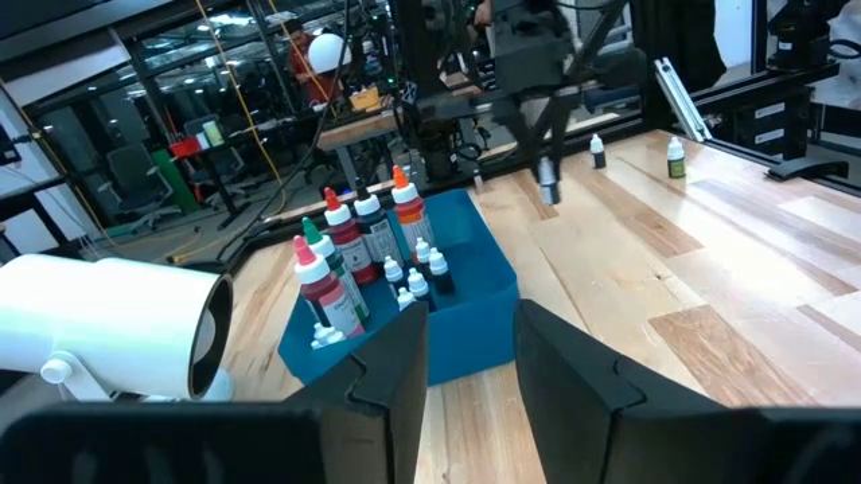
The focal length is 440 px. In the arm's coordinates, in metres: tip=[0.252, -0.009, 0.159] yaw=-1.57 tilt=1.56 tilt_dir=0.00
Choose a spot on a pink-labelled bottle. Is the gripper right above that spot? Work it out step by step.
Pink-labelled bottle: at (324, 293)
Going straight down, the gripper lands: below the image
Offset right in the image ≈ -0.131 m
Offset up in the image ≈ 0.238 m
Image right, in the arm's axes = (cos(yaw), sin(yaw)) = (cos(-1.57), sin(-1.57)) = (0.001, -1.000)
Image up, in the arm's axes = (-sin(yaw), cos(yaw)) = (1.000, 0.001)
Move = offset right × image right + offset up × image up = -0.131 × (0.001, -1.000) + 0.238 × (1.000, 0.001) = (0.238, 0.131) m
Target = tip + move = (0.252, -0.009) + (0.238, 0.131) = (0.490, 0.122) m
Distance to move = √(0.238² + 0.131²) = 0.272 m
Lined up (within 0.02 m)? 0.272 ≥ 0.02, so no
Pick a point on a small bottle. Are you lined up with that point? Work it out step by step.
Small bottle: at (444, 283)
Going straight down, the gripper lands: below the image
Offset right in the image ≈ -0.038 m
Offset up in the image ≈ 0.310 m
Image right, in the arm's axes = (cos(yaw), sin(yaw)) = (cos(-1.57), sin(-1.57)) = (0.001, -1.000)
Image up, in the arm's axes = (-sin(yaw), cos(yaw)) = (1.000, 0.001)
Move = offset right × image right + offset up × image up = -0.038 × (0.001, -1.000) + 0.310 × (1.000, 0.001) = (0.310, 0.038) m
Target = tip + move = (0.252, -0.009) + (0.310, 0.038) = (0.562, 0.029) m
Distance to move = √(0.310² + 0.038²) = 0.312 m
Lined up (within 0.02 m)? 0.312 ≥ 0.02, so no
